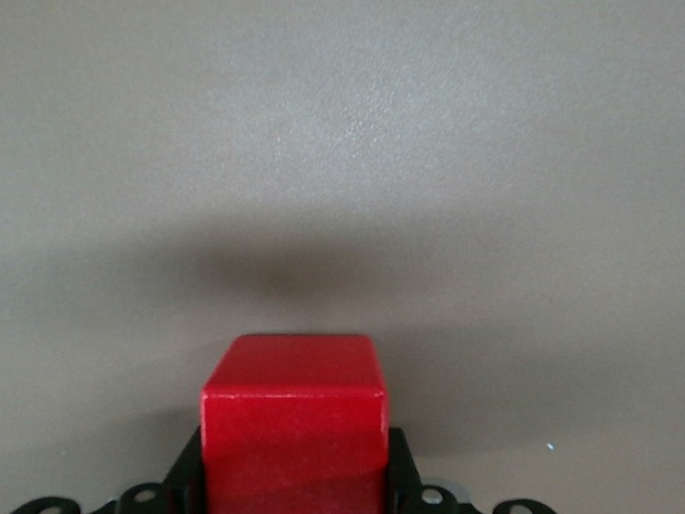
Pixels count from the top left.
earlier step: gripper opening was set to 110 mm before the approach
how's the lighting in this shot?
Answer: dim and uneven, with soft shadows
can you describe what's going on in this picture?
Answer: a glossy red block sits at the bottom edge between black gripper-like parts with holes in them. behind it is a plain greyish surface with soft dark shadows and a brighter sheen near the top. there's also a tiny pale blue speck off to the lower right.
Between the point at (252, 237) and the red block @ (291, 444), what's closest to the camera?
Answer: the red block @ (291, 444)
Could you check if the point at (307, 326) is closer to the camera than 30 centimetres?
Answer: yes
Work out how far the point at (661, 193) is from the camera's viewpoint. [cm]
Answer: 16.0 centimetres
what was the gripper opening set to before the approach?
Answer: 110 mm
